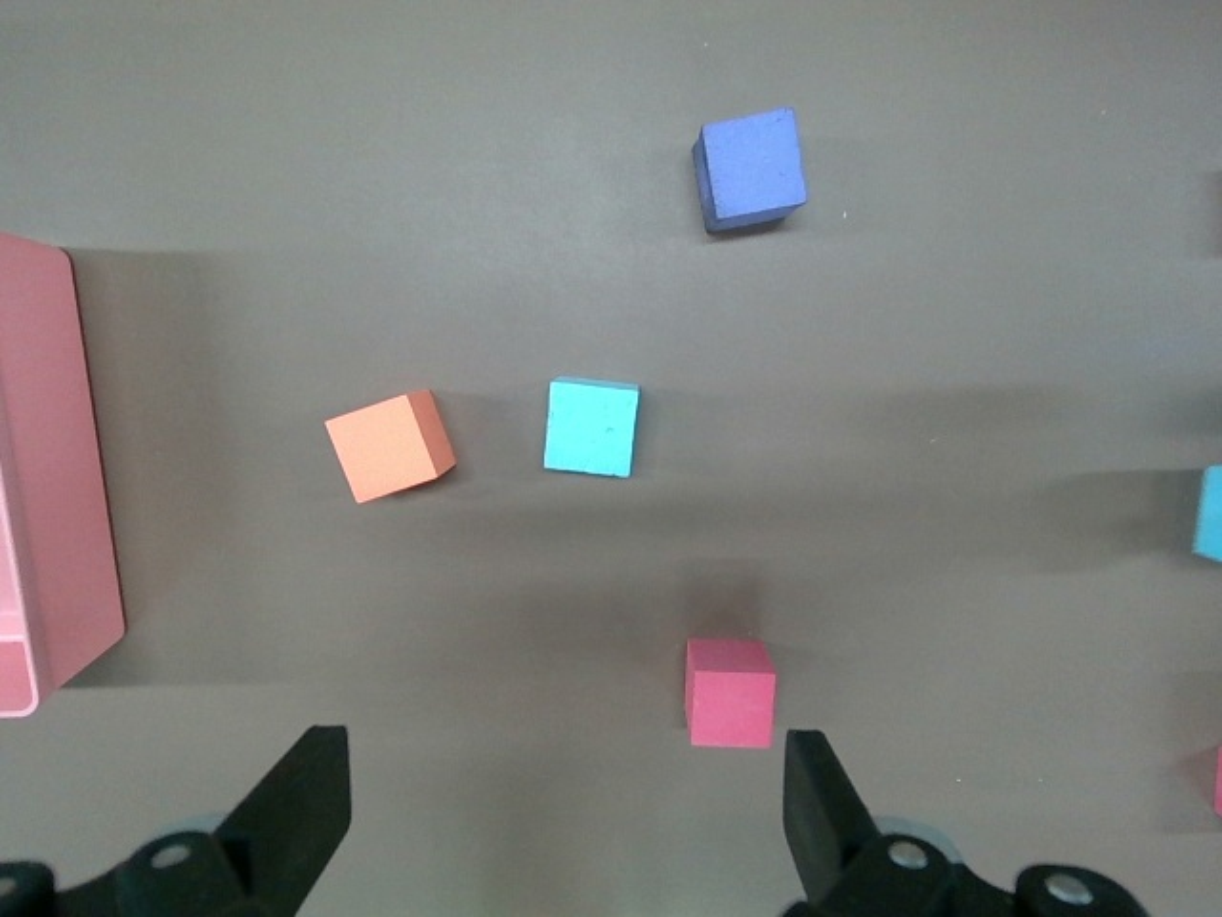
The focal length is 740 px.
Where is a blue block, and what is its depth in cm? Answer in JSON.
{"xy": [592, 415], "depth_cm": 49.5}
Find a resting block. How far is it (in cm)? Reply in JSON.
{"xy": [392, 444], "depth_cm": 49.5}
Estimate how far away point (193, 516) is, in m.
0.568
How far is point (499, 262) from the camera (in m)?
0.533
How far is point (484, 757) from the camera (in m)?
0.605
